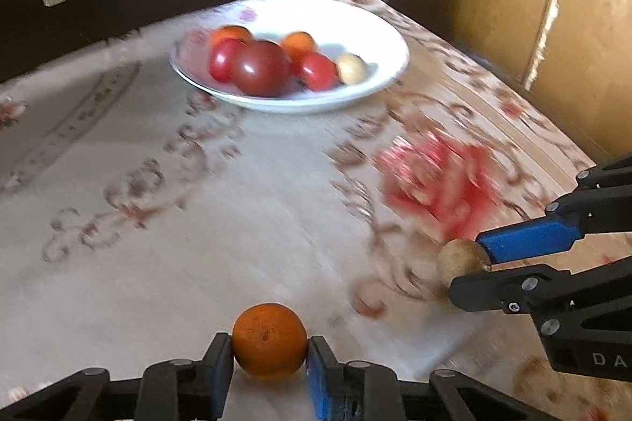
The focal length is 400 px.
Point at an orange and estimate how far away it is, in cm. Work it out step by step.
Position in the image: (267, 337)
Opposite edges: (269, 303), (269, 379)
Size in pixels = 379 − 303 = 76 px
True size ≈ 2.9 cm
Distance = focal length × true size / size in pixels = 400 × 2.9 / 76 = 15.3 cm
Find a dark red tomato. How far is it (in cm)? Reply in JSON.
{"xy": [261, 66], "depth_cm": 24.7}
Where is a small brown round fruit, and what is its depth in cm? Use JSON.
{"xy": [461, 257], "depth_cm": 17.3}
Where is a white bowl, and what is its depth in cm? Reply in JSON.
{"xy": [339, 27], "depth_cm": 31.8}
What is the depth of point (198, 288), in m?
0.198
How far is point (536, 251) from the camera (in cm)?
16.0
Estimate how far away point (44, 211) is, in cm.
22.7
